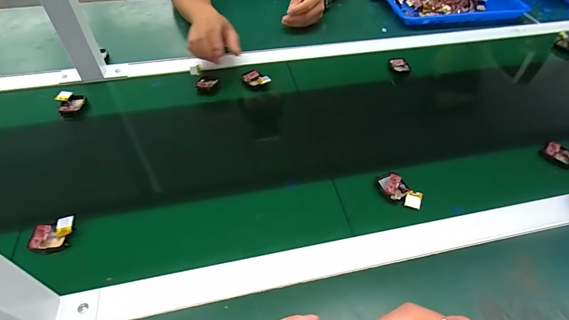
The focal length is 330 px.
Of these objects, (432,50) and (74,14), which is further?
(432,50)

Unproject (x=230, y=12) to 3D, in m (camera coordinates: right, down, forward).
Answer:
(-0.143, -0.393, 0.886)

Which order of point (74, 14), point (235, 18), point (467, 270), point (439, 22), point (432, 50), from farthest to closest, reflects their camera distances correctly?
point (432, 50) > point (235, 18) > point (439, 22) > point (74, 14) > point (467, 270)

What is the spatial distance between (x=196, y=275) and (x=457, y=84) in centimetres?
130.0

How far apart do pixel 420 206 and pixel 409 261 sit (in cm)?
8.3

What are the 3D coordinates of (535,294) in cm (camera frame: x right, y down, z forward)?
(28.8, 15.4, 38.1)

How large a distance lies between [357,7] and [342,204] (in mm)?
588

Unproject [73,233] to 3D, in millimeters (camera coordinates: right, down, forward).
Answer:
(-261, 91, 411)

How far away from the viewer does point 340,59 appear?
2.280ft

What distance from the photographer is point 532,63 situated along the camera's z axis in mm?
1891

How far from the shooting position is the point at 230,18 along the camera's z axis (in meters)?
0.895

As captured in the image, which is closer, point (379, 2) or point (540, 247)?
point (540, 247)

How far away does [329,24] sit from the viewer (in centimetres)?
80.7

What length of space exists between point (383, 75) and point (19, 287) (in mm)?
636

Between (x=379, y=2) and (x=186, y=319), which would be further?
(x=379, y=2)

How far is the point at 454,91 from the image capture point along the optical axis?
1363 mm

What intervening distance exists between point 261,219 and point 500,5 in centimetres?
85.1

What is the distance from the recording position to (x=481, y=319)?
0.363 metres

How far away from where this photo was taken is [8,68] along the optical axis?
2.112 ft

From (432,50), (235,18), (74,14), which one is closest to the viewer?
(74,14)

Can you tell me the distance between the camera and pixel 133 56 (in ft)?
2.403

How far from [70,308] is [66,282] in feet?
0.107

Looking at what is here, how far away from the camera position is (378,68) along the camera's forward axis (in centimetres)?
66.7
